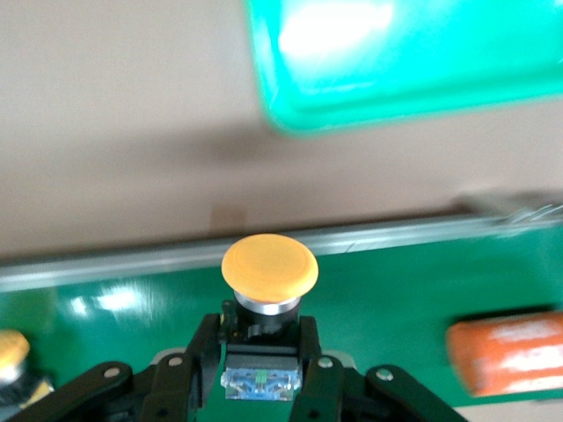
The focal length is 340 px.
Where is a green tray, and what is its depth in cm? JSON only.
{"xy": [339, 61], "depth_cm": 24.3}
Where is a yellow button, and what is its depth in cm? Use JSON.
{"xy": [270, 268], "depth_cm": 13.3}
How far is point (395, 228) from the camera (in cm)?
22.7
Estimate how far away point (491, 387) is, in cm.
25.0
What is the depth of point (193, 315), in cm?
25.5
